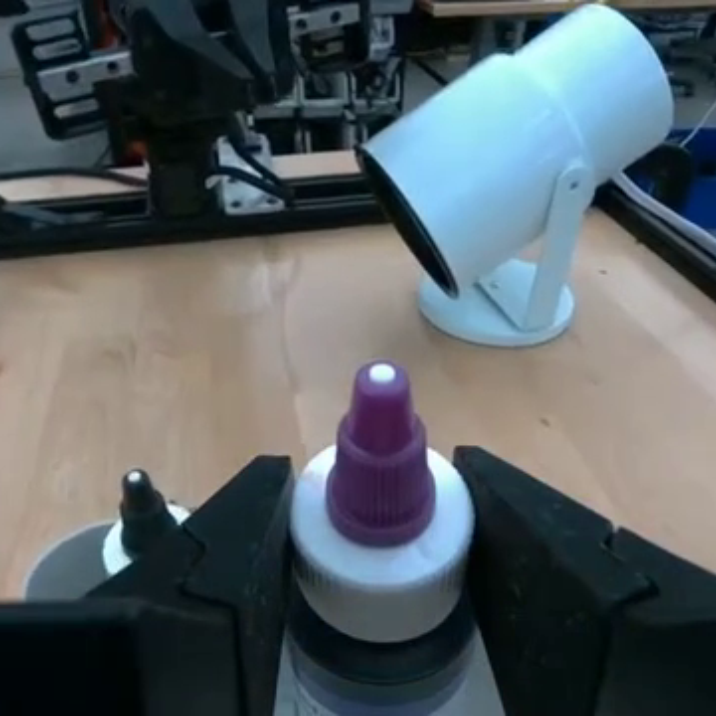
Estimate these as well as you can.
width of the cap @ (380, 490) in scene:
1.1cm
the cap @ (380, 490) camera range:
8.1cm
